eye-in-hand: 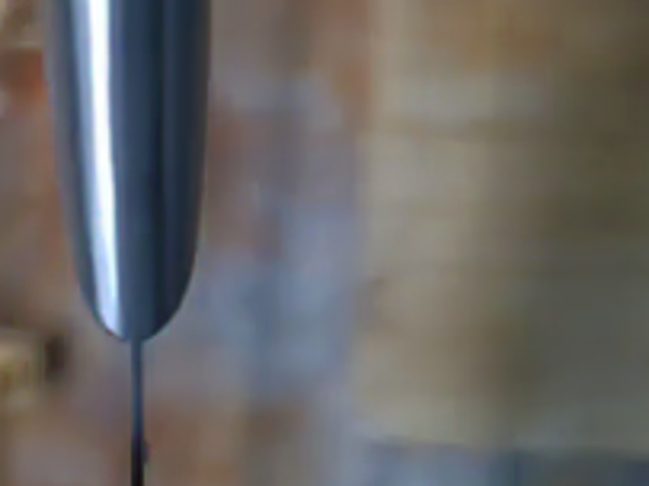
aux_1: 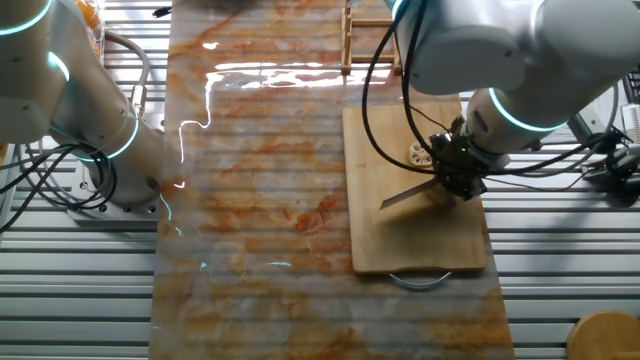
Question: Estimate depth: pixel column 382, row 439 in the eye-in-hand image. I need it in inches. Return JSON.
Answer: {"answer_in": 18.1}

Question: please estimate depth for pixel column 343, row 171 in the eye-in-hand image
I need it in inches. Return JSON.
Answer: {"answer_in": 16.8}

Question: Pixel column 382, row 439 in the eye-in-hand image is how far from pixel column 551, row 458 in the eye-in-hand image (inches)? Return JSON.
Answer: {"answer_in": 2.1}

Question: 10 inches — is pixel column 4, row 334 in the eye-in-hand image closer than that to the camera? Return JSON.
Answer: {"answer": false}

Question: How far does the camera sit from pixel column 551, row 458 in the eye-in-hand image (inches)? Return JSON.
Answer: {"answer_in": 18.5}

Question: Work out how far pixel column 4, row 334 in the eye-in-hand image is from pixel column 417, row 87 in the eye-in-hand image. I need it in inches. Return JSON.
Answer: {"answer_in": 5.6}

